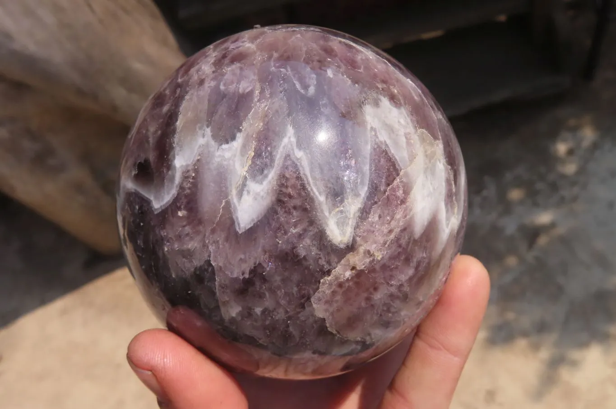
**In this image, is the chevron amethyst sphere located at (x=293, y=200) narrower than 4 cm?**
No

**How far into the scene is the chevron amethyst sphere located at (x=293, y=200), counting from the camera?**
Depth: 9.1 in.

